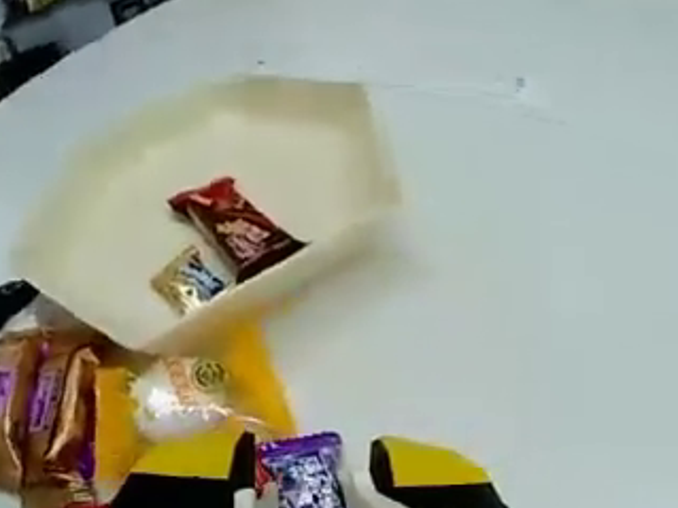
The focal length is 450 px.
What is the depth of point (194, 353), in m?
0.158
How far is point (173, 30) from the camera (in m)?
0.603
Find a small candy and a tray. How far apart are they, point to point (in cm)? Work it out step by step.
Small candy: at (185, 281), depth: about 19.4 cm
Tray: at (300, 143), depth: about 26.9 cm
Difference across the image: about 9.1 cm
Depth difference = 26.9 - 19.4 = 7.5 cm
Total distance = sqrt(difference across the image^2 + depth difference^2) = sqrt(9.1^2 + 7.5^2) = 11.8 cm
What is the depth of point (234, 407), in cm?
14.7
